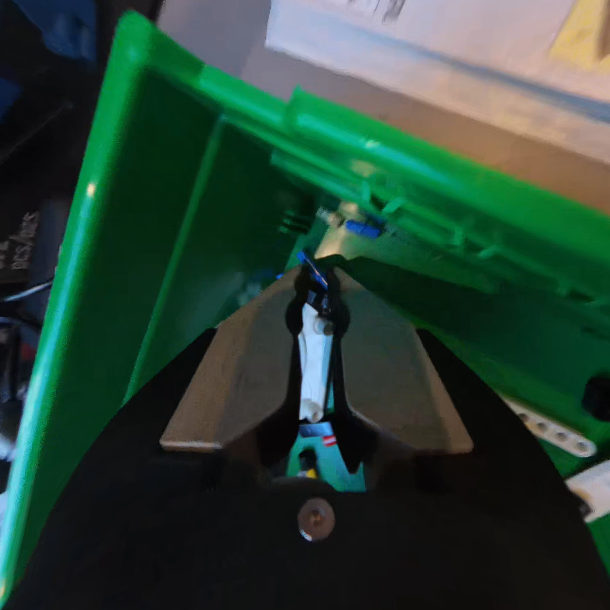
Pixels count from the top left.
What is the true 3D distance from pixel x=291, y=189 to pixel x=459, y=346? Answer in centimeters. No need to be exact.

10 cm.

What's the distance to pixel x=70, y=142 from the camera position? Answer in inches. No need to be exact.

6 in.

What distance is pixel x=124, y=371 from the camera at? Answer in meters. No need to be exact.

0.10 m.

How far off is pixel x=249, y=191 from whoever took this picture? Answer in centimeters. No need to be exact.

10 cm.

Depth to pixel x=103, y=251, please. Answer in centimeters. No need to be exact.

7 cm.

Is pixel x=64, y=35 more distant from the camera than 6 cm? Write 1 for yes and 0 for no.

1

